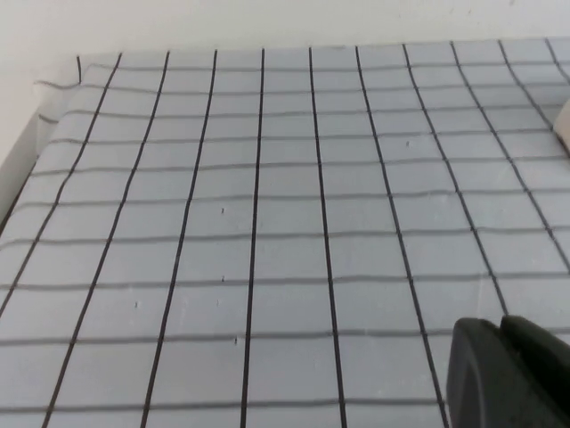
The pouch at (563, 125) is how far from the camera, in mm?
Roughly 428 millimetres
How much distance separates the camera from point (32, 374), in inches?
Roughly 10.9 inches
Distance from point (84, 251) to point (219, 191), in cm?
Roughly 10.2 centimetres
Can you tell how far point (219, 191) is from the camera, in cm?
Roughly 39.2 centimetres
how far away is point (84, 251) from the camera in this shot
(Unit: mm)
Roughly 345 millimetres
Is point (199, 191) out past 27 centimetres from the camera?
Yep
